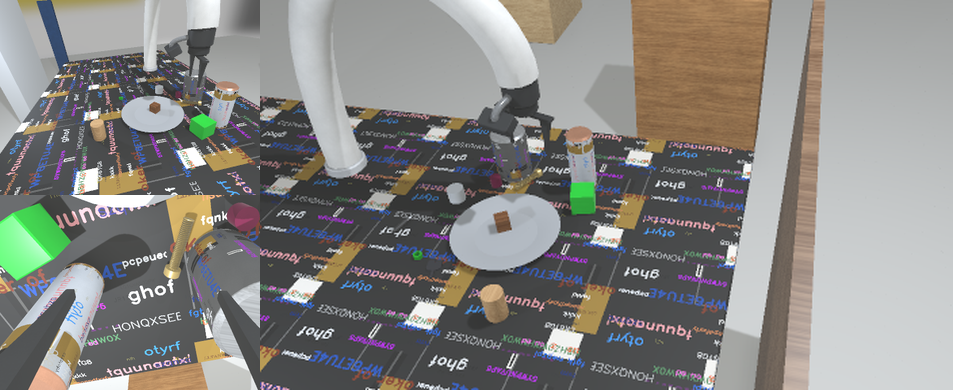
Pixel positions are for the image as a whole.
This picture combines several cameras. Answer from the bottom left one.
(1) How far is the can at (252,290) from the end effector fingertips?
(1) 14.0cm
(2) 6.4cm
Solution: (2) 6.4cm
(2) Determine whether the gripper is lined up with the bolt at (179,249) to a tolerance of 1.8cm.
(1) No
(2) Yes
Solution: (1) No
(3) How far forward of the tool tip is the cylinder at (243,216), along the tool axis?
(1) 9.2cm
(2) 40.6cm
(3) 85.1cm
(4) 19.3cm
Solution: (1) 9.2cm
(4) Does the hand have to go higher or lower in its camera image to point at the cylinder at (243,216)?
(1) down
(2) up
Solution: (2) up
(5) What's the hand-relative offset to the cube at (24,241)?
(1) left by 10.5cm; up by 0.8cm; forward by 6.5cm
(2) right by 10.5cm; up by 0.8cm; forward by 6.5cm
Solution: (1) left by 10.5cm; up by 0.8cm; forward by 6.5cm
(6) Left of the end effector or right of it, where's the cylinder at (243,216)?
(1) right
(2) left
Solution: (1) right
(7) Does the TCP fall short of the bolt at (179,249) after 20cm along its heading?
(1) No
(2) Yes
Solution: (1) No
